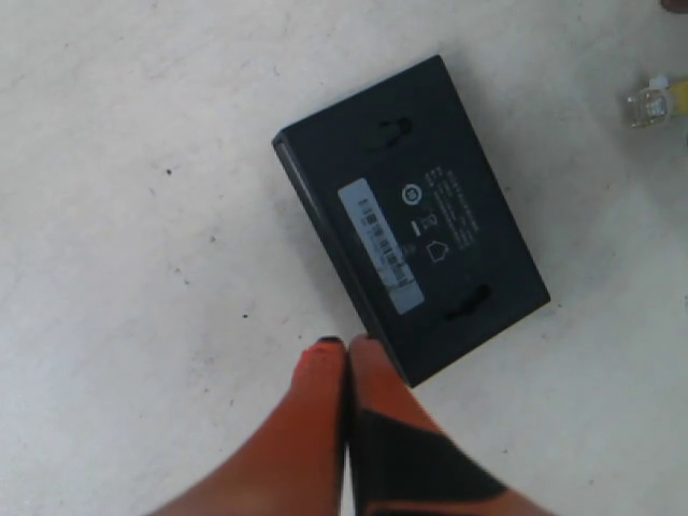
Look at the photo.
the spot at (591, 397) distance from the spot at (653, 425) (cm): 3.0
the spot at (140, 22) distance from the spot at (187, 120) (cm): 3.0
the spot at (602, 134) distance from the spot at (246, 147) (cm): 12.7
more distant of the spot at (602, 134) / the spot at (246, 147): spot at (602, 134)
